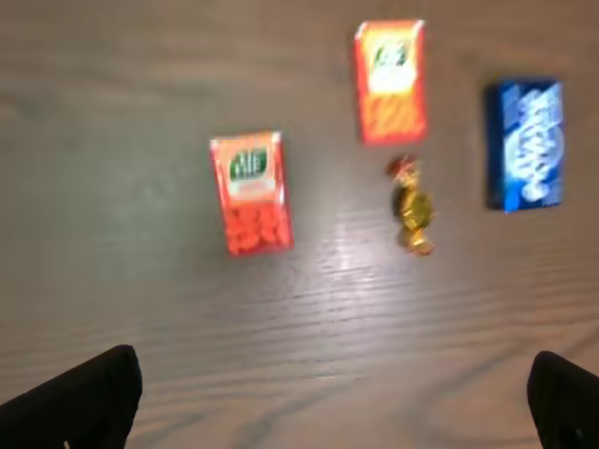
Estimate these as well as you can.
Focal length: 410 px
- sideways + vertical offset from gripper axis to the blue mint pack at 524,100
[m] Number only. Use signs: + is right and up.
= (0.107, 0.034)
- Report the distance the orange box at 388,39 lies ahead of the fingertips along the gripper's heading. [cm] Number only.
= 19.1
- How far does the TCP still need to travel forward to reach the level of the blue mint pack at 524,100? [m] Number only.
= 0.187
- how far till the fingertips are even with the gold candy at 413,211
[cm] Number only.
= 15.8
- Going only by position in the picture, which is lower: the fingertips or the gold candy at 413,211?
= The fingertips.
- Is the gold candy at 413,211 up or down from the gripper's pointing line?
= down
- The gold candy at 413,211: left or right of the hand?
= right
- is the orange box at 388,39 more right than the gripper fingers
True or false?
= True.
